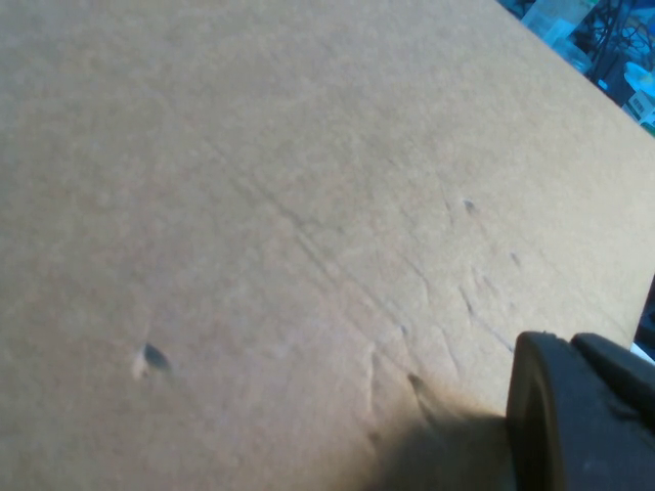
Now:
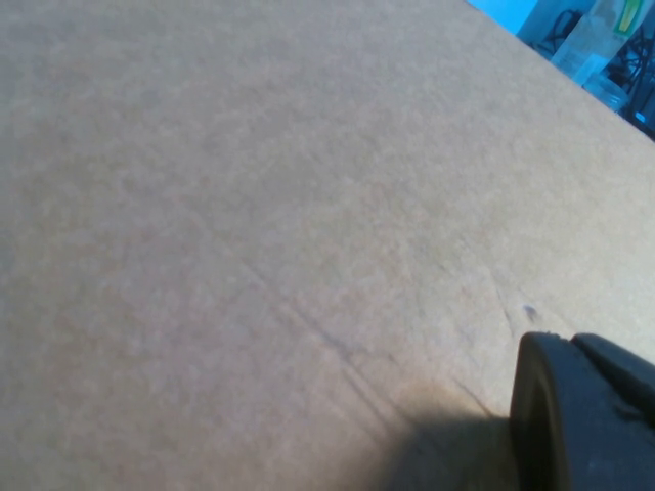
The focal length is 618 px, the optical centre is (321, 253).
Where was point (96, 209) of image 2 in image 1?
[66, 81]
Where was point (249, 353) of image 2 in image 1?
[210, 213]
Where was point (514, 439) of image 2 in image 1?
on the gripper
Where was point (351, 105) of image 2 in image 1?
[309, 16]
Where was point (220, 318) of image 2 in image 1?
[183, 183]
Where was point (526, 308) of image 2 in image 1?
[466, 201]
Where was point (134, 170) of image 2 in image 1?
[101, 52]
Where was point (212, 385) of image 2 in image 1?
[176, 235]
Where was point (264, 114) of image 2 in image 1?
[225, 15]
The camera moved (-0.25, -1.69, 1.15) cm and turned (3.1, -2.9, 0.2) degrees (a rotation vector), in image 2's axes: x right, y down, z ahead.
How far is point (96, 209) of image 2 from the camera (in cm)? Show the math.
In image 1: (66, 81)
Lens distortion: small
Corrected for the turn = (66, 81) rotated by (-3.1, 2.9, -0.2) degrees = (104, 120)
Disparity in y = 120 - 209 = -89 px
Pixels from centre = 120 - 253 = -133 px
Depth = (focal length * move down - pixels from centre * move ahead) / disparity = (618 * (-1.69) - (-133) * 1.15) / (-89) = (-1044.42 - (-152.95)) / (-89) = -891.47 / (-89) = 10.0 cm
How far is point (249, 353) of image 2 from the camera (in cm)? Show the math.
In image 1: (210, 213)
Lens distortion: small
Corrected for the turn = (210, 213) rotated by (-3.1, 2.9, -0.2) degrees = (242, 247)
Disparity in y = 247 - 353 = -106 px
Pixels from centre = 247 - 253 = -6 px
Depth = (focal length * move down - pixels from centre * move ahead) / disparity = (618 * (-1.69) - (-6) * 1.15) / (-106) = (-1044.42 - (-6.9)) / (-106) = -1037.52 / (-106) = 9.8 cm
